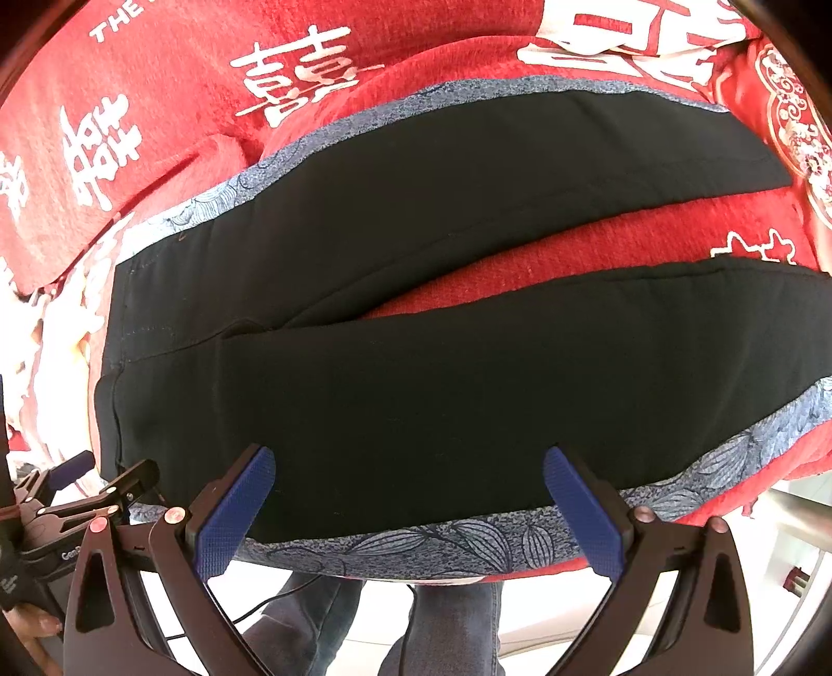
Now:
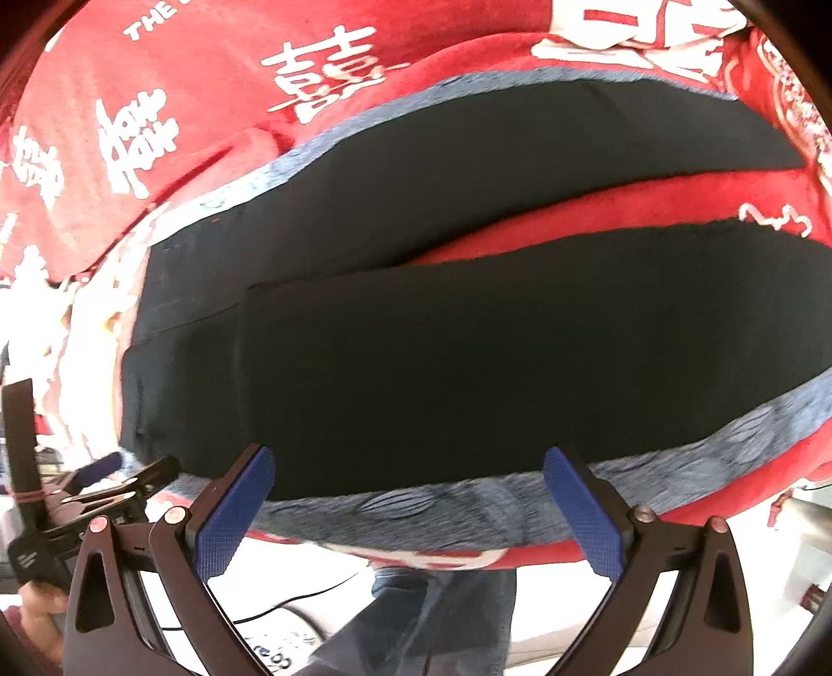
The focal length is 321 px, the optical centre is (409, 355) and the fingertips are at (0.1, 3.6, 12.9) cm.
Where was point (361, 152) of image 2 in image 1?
[338, 167]
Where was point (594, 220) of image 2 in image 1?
[584, 257]
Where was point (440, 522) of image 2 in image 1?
[429, 556]
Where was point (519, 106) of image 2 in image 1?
[507, 120]
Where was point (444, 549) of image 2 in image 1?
[434, 577]
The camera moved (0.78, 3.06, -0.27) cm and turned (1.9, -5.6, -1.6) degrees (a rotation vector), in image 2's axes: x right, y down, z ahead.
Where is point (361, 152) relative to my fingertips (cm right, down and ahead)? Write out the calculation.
In image 1: (338, 167)
Lens distortion: too large to triangulate
Depth ≈ 22.8 cm
Right of the camera ≈ -4.0 cm
Down from the camera ≈ -17.0 cm
From the fingertips = (right, down, depth) - fingertips = (-4.0, -17.0, 22.8) - (0.1, 3.6, 12.9) = (-4.1, -20.6, 9.9) cm
If I closed now, would that point be between the fingertips? no
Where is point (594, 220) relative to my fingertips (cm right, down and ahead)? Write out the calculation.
In image 1: (584, 257)
Lens distortion: too large to triangulate
Depth ≈ 15.8 cm
Right of the camera ≈ 11.2 cm
Down from the camera ≈ -8.1 cm
From the fingertips = (right, down, depth) - fingertips = (11.2, -8.1, 15.8) - (0.1, 3.6, 12.9) = (11.1, -11.7, 2.9) cm
If I closed now, would that point be between the fingertips? no
